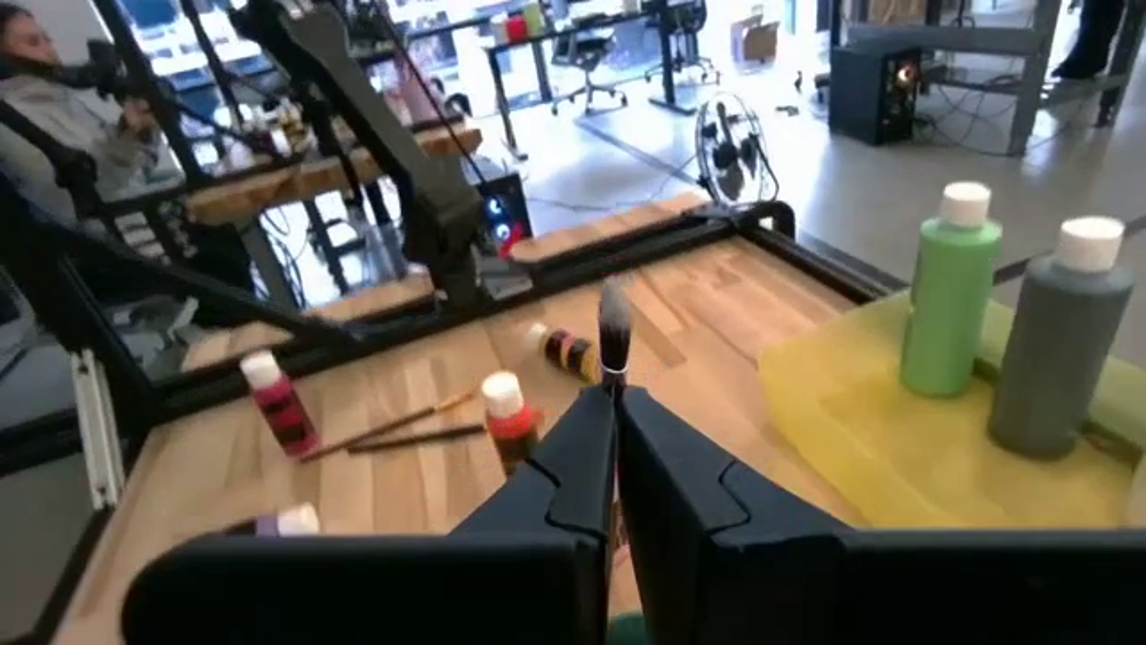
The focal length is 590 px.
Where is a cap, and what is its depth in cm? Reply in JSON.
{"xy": [1087, 233], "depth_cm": 32.4}
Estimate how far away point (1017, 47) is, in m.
2.595
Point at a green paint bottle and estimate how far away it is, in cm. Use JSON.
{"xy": [960, 235], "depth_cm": 39.6}
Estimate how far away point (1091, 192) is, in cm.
233.5
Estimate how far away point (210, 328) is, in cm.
210.2
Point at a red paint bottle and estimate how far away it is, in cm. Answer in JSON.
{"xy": [273, 387], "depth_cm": 50.8}
